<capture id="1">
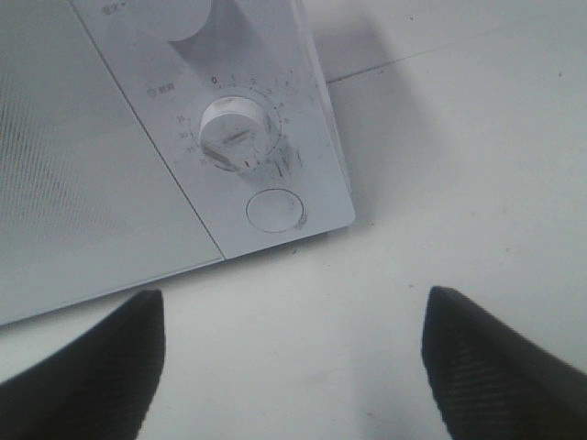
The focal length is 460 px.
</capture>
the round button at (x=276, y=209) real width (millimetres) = 36
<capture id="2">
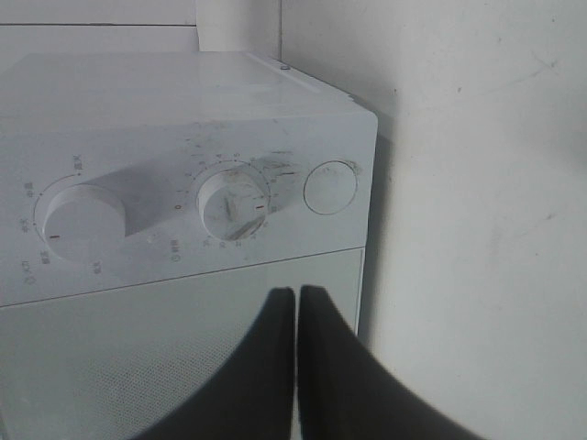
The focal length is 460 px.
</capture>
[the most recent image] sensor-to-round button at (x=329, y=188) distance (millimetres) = 280
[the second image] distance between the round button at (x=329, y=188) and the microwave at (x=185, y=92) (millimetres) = 118
